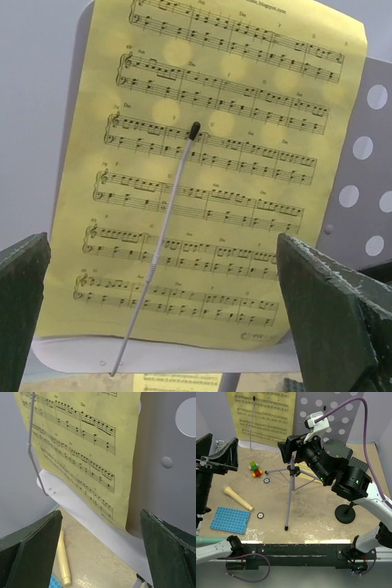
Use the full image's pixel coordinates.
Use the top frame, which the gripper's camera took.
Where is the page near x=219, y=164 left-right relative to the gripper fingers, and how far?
Right by 3.6 cm
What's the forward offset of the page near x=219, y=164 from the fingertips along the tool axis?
12.2 cm
